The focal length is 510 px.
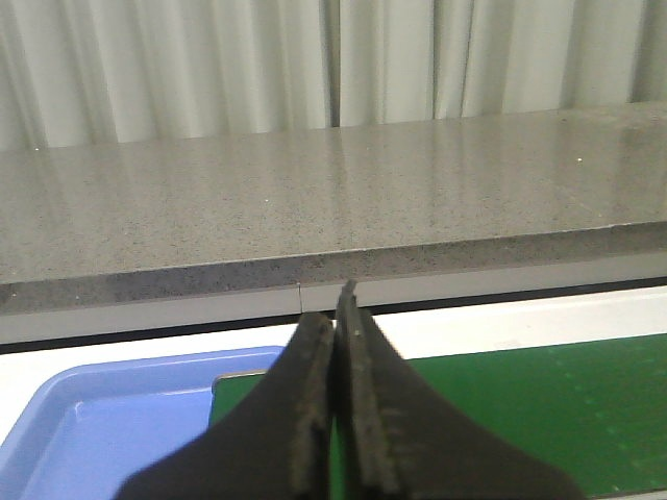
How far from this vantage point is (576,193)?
27.89 inches

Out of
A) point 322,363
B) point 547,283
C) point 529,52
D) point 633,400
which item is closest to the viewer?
point 322,363

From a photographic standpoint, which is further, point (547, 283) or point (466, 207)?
point (466, 207)

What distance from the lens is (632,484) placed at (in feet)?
1.074

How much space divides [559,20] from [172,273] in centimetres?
98.7

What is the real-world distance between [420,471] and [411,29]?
3.744ft

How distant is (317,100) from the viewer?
115.5 cm

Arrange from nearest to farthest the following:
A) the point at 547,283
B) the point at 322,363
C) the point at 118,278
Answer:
the point at 322,363 < the point at 118,278 < the point at 547,283

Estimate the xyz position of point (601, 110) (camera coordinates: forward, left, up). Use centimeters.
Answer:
(114.9, -59.6, 25.9)

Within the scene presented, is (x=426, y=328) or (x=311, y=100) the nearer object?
(x=426, y=328)

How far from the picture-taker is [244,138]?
3.818 feet

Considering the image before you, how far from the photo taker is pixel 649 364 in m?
0.422

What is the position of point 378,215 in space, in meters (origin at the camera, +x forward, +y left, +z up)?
(0.693, -0.060, 0.016)

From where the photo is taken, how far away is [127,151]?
1.107 metres

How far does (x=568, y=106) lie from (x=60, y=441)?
119.1 cm

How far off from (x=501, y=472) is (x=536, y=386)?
0.393 meters

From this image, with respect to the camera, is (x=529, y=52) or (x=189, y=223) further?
(x=529, y=52)

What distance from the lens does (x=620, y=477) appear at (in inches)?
13.12

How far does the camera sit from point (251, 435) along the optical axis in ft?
0.227

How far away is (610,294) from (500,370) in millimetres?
298

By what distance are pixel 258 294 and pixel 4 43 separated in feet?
2.899

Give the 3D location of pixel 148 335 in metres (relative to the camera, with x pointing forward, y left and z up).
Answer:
(0.637, 0.230, -0.135)

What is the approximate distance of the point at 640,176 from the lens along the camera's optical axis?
74.7 cm
